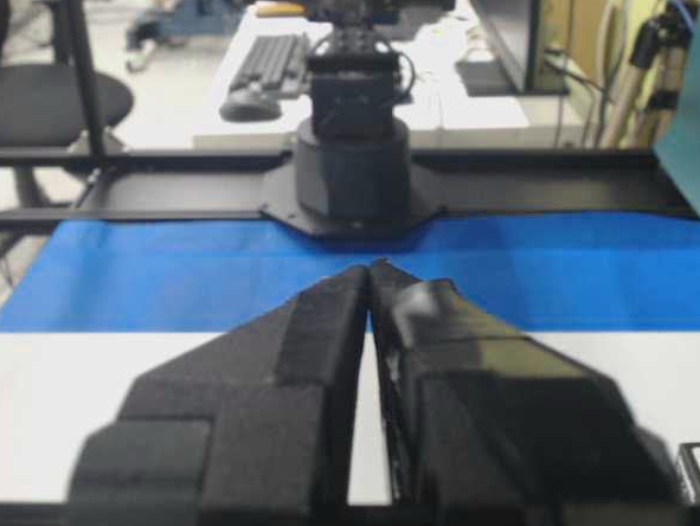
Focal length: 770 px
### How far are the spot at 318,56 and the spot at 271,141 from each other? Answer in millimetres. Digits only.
401

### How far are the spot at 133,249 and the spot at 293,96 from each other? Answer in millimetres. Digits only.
481

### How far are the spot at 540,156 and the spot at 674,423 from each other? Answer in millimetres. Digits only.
438

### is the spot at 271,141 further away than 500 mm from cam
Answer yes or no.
yes

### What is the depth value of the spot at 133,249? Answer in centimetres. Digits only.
74.3

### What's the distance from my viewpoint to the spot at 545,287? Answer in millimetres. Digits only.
683

